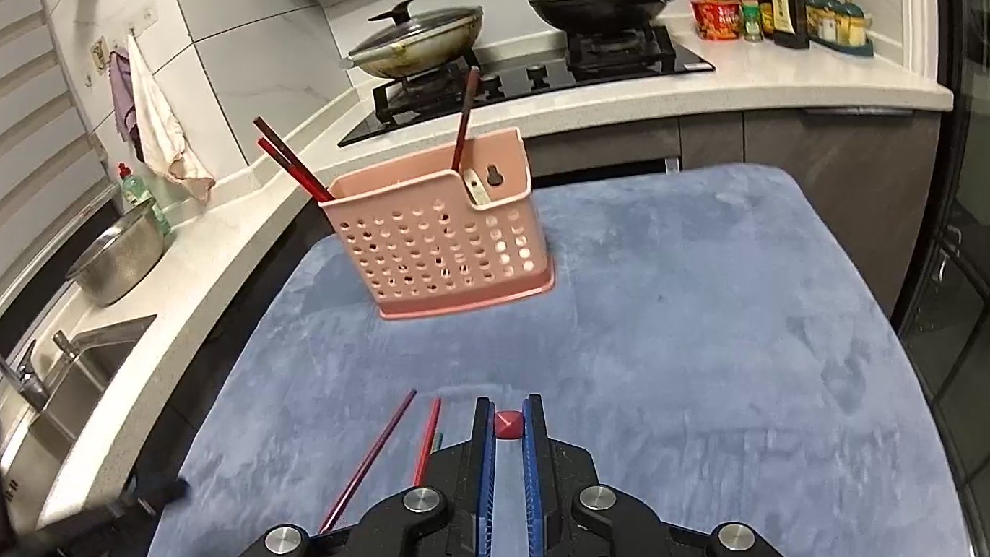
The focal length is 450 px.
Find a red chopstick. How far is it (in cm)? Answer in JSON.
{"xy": [345, 496], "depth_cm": 31.1}
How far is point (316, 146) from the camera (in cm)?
93.4
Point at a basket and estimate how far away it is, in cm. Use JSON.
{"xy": [429, 251], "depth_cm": 39.5}
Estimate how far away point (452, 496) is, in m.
0.079
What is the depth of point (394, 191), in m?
0.351
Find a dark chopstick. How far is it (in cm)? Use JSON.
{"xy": [473, 75], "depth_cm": 35.1}
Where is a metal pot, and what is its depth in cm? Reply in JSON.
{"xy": [598, 3], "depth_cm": 70.7}
